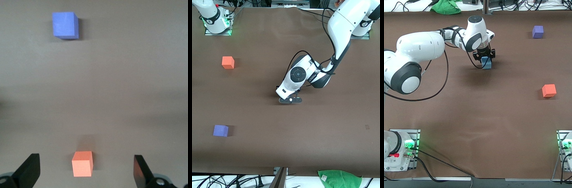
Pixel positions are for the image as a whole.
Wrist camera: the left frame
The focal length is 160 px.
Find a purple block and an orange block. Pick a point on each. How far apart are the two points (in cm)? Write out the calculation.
Purple block: pixel (65, 25), depth ≈ 42.8 cm
Orange block: pixel (83, 164), depth ≈ 52.8 cm
Difference in the image plane ≈ 41.6 cm
Depth difference = 52.8 - 42.8 = 10.0 cm
Straight-line distance = sqrt(difference in the image plane^2 + depth difference^2) = sqrt(41.6^2 + 10.0^2) = 42.8 cm
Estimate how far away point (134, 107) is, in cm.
52.7
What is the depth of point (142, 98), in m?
0.519
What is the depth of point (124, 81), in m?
0.510
